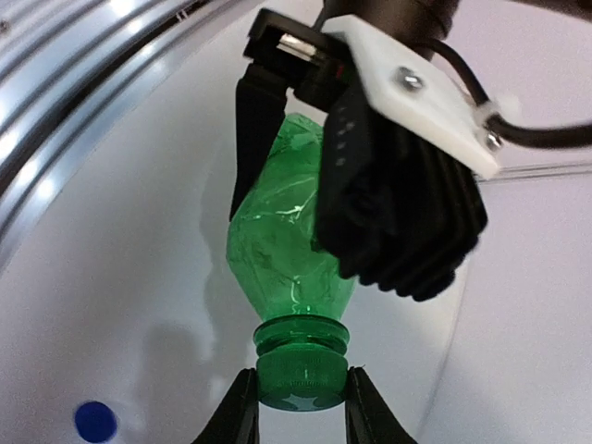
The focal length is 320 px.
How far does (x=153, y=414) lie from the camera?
18.9 centimetres

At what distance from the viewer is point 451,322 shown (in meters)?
0.60

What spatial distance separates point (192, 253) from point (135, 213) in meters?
0.05

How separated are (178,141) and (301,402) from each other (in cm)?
19.8

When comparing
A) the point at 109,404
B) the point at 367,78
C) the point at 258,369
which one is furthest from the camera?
the point at 109,404

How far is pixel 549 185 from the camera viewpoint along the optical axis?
0.64m

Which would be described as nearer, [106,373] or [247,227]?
[247,227]

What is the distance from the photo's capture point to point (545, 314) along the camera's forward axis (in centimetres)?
49.4

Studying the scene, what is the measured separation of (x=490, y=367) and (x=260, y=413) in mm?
509

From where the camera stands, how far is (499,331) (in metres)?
0.55

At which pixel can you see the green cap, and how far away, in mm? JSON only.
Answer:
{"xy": [301, 375], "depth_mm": 82}

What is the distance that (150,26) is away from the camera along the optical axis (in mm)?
200

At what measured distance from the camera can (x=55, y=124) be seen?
15.7 cm

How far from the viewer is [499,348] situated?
522 mm

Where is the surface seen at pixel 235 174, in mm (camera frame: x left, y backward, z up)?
(51, -254, 38)

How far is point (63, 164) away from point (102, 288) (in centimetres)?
8.5

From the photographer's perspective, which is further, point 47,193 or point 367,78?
point 47,193

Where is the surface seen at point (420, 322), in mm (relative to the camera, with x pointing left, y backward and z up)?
(-206, -484, -170)
